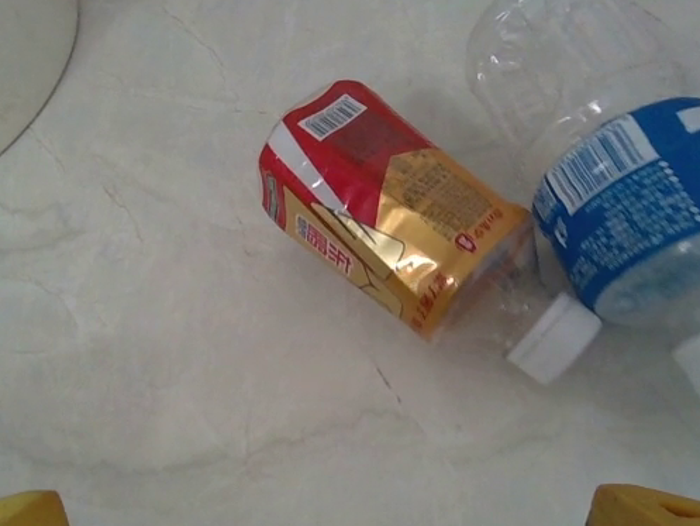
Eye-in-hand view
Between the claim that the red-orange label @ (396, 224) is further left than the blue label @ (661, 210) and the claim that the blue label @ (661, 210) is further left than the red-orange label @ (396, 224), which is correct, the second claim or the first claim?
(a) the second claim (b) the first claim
b
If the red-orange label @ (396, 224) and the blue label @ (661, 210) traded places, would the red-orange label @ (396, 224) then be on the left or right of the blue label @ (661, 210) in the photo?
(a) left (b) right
b
